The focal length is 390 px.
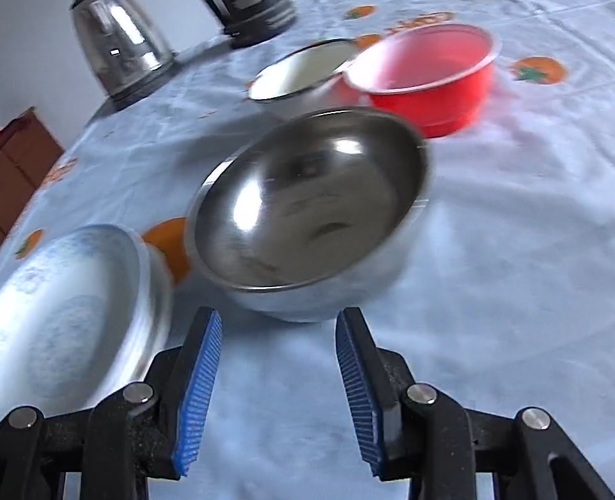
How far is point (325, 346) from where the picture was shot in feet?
0.643

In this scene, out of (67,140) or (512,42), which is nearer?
(512,42)

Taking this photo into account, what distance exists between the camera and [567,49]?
28.0 cm

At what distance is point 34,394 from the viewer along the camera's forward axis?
204mm

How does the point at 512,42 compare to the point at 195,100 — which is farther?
the point at 195,100

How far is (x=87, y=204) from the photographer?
0.424 m

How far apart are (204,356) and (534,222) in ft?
0.605

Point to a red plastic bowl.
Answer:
(425, 77)

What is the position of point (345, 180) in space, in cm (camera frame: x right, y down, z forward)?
(2.2, -3.8, 21.7)

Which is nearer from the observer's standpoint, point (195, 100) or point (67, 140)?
point (195, 100)

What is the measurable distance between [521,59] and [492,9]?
0.154m

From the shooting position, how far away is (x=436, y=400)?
0.265 ft

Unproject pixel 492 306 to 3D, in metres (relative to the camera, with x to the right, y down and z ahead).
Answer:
(0.090, 0.029, 0.175)

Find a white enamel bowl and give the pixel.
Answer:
[303,80]

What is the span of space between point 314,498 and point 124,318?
155mm

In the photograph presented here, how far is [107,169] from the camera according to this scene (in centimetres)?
47.4

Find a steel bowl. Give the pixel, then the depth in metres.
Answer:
[309,204], 0.226 metres

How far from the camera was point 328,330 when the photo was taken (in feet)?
0.660

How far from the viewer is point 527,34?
319mm

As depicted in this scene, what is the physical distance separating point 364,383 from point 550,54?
0.358m
